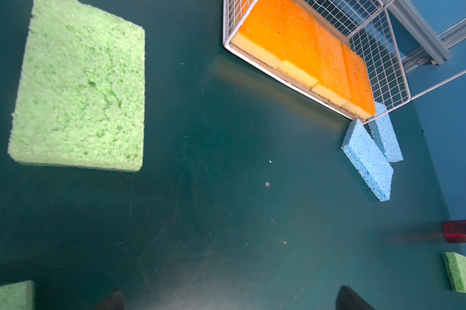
> An arm moving in from the image's right side grabs the first object it reaches horizontally. Which is it, the blue sponge at x=365, y=155 or the green sponge at x=79, y=115?
the blue sponge
> Tallying items from right to left across the image, does the green sponge at x=79, y=115 get tallied before the blue sponge at x=365, y=155?
no
